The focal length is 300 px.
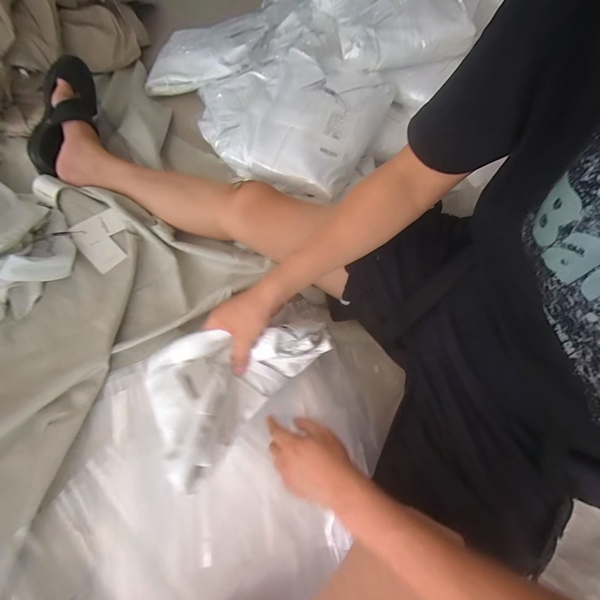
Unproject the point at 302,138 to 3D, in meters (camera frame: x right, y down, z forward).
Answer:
(0.005, -0.334, 0.612)

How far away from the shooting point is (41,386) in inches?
20.67

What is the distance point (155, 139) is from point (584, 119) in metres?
0.82

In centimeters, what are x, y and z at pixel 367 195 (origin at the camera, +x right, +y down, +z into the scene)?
(9.5, -14.7, 41.5)

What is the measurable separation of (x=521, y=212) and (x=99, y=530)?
27.90 inches

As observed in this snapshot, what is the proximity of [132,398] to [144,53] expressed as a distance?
1.04 metres

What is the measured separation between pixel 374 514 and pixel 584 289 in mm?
296

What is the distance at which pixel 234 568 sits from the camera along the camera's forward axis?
1.475ft

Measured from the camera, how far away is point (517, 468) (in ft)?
1.18

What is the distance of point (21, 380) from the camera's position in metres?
0.54

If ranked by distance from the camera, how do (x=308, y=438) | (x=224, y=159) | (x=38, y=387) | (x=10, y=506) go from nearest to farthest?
(x=308, y=438), (x=10, y=506), (x=38, y=387), (x=224, y=159)

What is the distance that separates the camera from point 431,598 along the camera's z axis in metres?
0.27

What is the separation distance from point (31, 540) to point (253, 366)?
16.19 inches

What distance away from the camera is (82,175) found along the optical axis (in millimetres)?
676

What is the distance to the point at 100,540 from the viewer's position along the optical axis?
0.45 meters

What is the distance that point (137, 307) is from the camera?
60.9 cm

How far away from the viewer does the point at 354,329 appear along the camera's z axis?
59.4cm

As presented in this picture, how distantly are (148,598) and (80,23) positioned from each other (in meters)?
1.27

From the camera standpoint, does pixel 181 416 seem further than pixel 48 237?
No

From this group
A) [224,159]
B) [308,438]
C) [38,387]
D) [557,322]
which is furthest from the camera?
[224,159]

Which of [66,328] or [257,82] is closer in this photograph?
[66,328]

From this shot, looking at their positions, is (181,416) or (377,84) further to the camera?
(377,84)

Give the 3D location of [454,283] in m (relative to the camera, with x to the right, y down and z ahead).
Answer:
(0.213, -0.022, 0.408)
